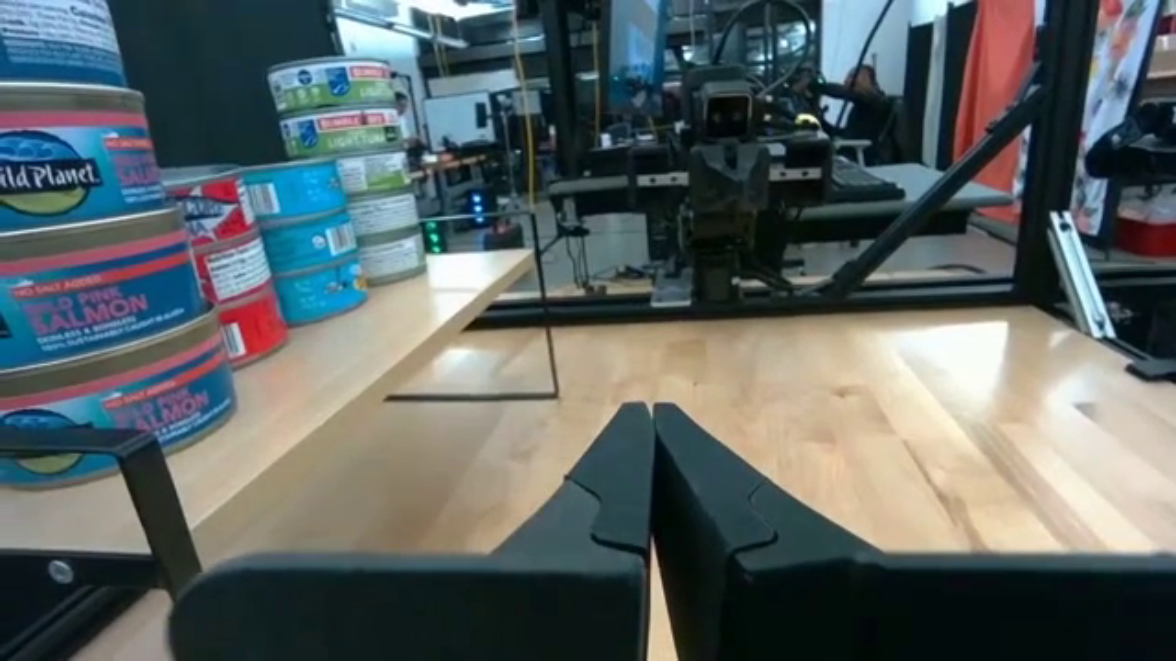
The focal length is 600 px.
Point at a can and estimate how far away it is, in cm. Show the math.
Pixel: (100, 287)
Opposite edges: (85, 223), (103, 347)
Apparent size = √((103 − 85)² + (347 − 223)²) = 125 px
True size ≈ 4.2 cm
Depth = focal length × true size / apparent size = 600 × 4.2 / 125 = 20.2 cm
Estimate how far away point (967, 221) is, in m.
1.073
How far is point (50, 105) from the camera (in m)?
0.184
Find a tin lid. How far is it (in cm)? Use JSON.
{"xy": [67, 373], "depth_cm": 19.7}
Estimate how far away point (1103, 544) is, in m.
0.318
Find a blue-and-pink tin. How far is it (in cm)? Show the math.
Pixel: (291, 190)
Opposite edges: (291, 161), (298, 216)
Apparent size = √((298 − 291)² + (216 − 161)²) = 55 px
True size ≈ 3.2 cm
Depth = focal length × true size / apparent size = 600 × 3.2 / 55 = 34.9 cm
